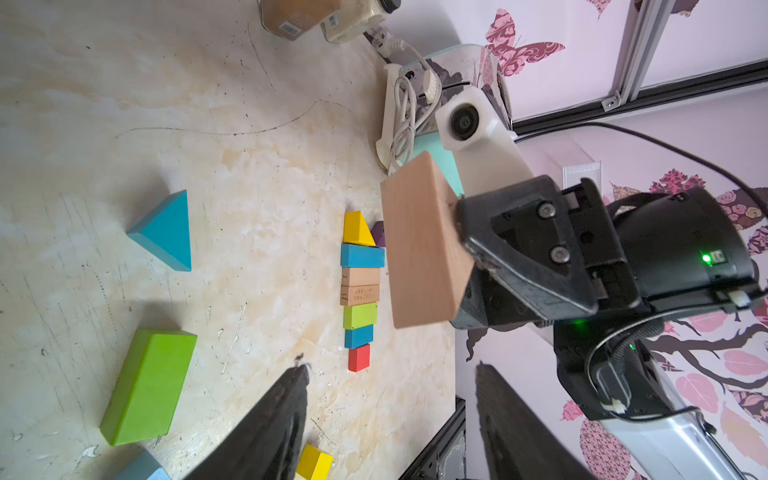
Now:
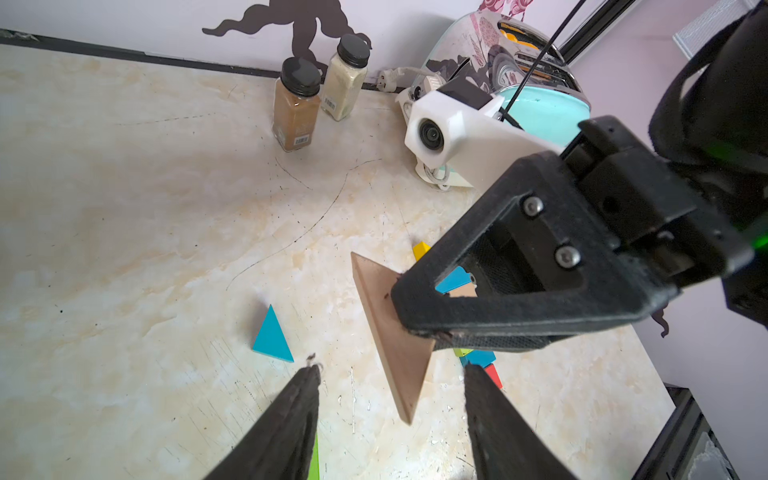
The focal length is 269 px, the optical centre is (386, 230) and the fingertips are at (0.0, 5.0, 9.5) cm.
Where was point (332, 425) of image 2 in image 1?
[201, 359]
